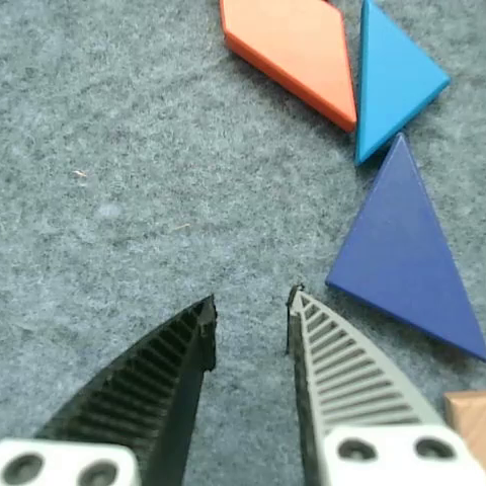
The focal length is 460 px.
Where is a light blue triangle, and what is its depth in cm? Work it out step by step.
Pixel: (400, 80)
Endpoints: (361, 82), (446, 85)
Apparent size = √((446 - 361)² + (85 - 82)²) = 85 px
Physical size ≈ 2.3 cm
Distance from the camera = focal length × physical size / apparent size = 460 × 2.3 / 85 = 12.4 cm
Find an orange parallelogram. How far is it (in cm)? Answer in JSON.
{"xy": [293, 39], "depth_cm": 13.4}
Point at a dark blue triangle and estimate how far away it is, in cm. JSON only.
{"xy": [394, 263], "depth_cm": 12.4}
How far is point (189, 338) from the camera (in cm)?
11.4
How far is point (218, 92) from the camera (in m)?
0.146
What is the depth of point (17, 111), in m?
0.154
